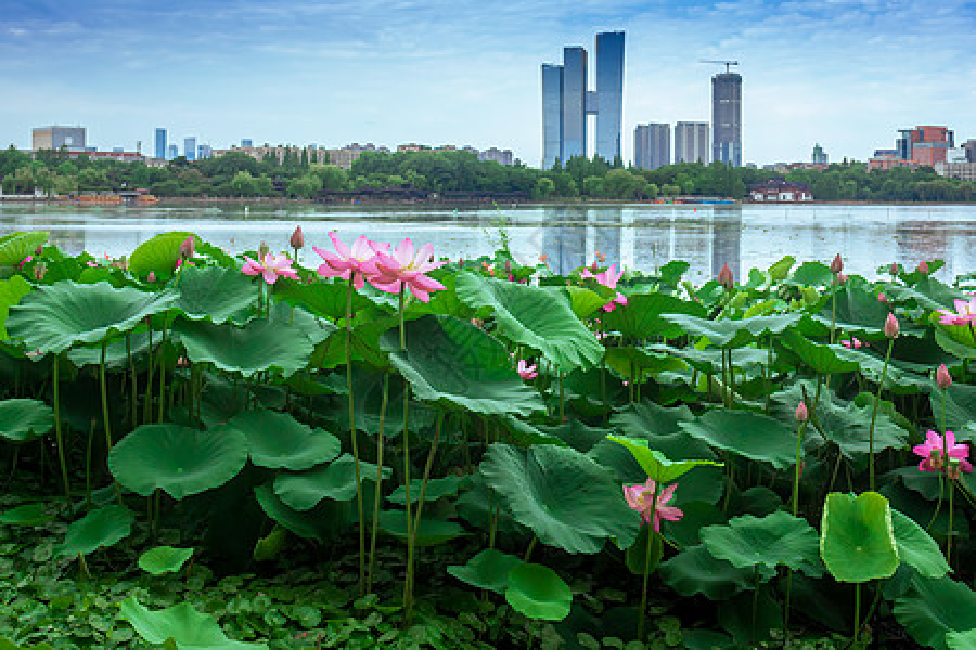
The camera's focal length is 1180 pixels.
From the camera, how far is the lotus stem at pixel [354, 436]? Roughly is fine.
Depth: 332cm.

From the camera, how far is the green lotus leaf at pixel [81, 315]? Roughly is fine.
Depth: 366cm.

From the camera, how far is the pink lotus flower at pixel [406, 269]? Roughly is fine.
Depth: 319cm.

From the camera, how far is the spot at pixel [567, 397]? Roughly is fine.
Depth: 442cm.

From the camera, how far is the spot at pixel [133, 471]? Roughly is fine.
Depth: 346cm.

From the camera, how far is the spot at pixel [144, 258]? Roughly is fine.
Depth: 427cm.

